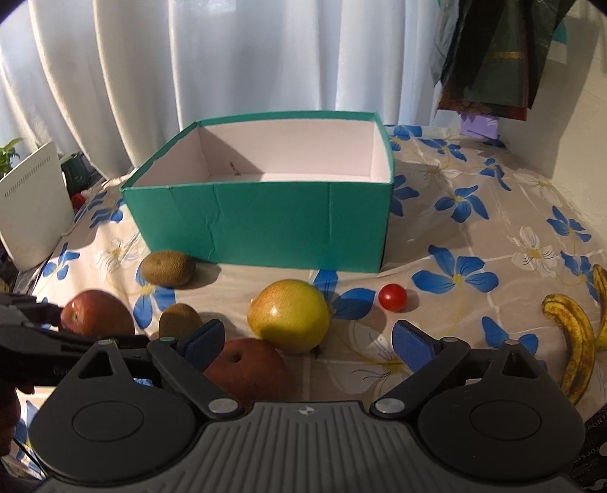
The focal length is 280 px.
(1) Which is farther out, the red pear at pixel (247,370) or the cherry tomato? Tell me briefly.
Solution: The cherry tomato, by depth.
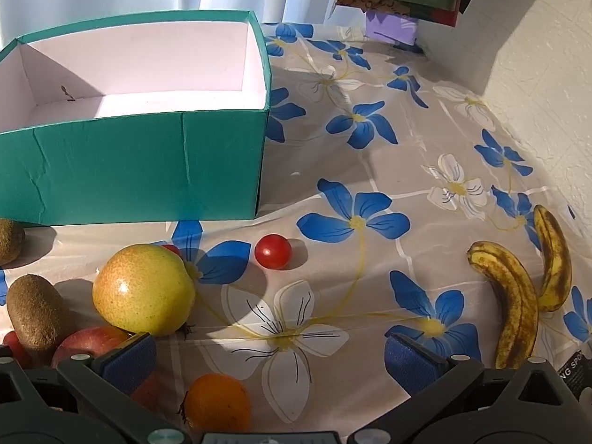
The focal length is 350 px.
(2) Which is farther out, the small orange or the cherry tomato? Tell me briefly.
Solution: The cherry tomato, by depth.
